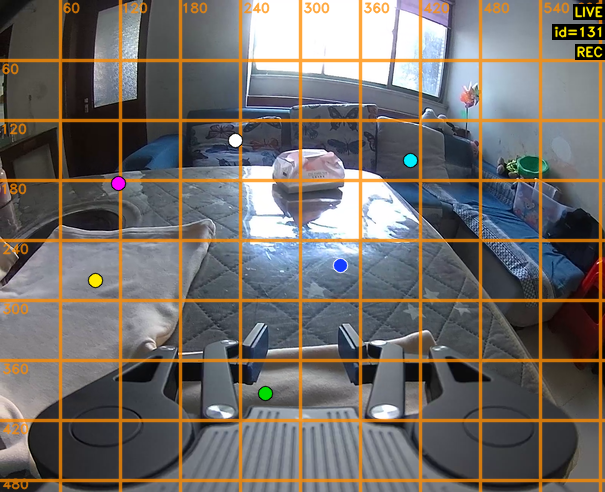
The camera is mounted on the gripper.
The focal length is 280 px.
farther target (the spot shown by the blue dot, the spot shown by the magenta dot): spot shown by the magenta dot
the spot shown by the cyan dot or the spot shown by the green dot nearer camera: spot shown by the green dot
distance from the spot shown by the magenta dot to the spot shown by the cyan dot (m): 1.841
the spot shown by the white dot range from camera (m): 1.660
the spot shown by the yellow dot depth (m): 0.247
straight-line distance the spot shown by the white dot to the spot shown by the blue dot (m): 1.627
